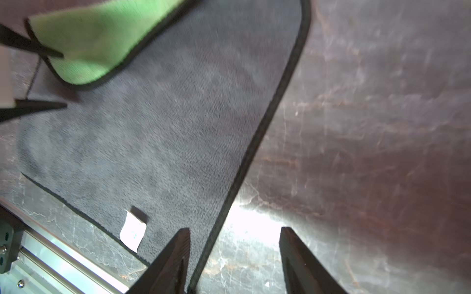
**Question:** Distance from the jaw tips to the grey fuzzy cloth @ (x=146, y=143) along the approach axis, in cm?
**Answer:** 9.9 cm.

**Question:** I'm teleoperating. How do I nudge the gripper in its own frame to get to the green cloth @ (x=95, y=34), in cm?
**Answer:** Move the gripper 16.1 cm to the left, 11.0 cm up and 16.0 cm forward.

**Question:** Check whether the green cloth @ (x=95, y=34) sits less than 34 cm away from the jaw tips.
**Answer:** yes

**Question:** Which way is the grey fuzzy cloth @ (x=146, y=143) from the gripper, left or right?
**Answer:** My answer: left.

